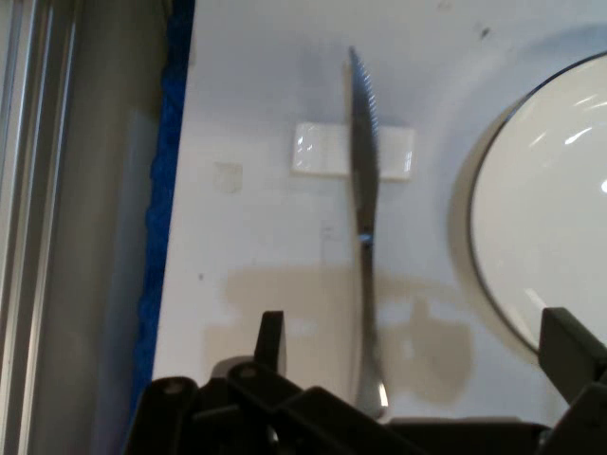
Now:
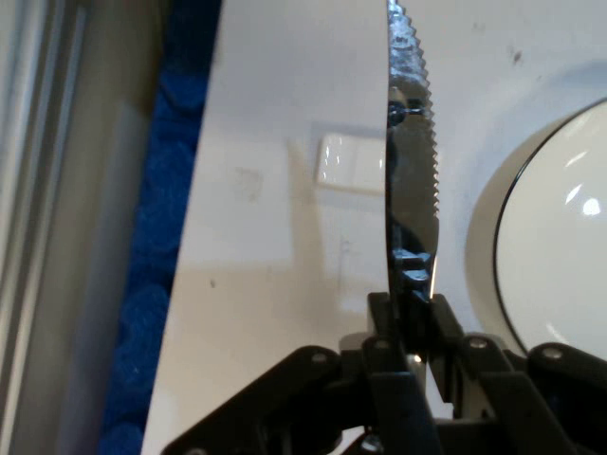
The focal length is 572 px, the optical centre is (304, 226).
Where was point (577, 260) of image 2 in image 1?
[555, 232]
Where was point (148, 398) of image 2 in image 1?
hidden
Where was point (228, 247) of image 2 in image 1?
[213, 240]
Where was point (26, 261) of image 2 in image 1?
[32, 264]
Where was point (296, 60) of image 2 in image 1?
[267, 53]
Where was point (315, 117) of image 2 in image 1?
[289, 107]
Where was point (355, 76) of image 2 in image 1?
[325, 64]
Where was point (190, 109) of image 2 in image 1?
hidden
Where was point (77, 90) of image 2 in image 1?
[71, 100]
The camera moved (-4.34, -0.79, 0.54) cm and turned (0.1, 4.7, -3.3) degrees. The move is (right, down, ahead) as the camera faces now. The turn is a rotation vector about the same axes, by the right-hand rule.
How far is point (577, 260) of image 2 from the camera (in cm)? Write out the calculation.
Same point in image 1: (555, 232)
Lens distortion: small
Without the rotation = (555, 232) rotated by (-0.1, -4.7, 3.3) degrees = (500, 245)
Shift in x = 500 − 577 = -77 px
Pixels from centre = 500 − 304 = 196 px
Depth = (focal length × move right − pixels from centre × move ahead) / shift = (572 × (-4.34) − 196 × 0.54) / (-77) = (-2482.48 − 105.84) / (-77) = -2588.32 / (-77) = 33.6 cm
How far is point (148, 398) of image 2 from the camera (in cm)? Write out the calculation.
Same point in image 1: hidden, so can't triangulate
Depth by eye ≈ 59.3 cm
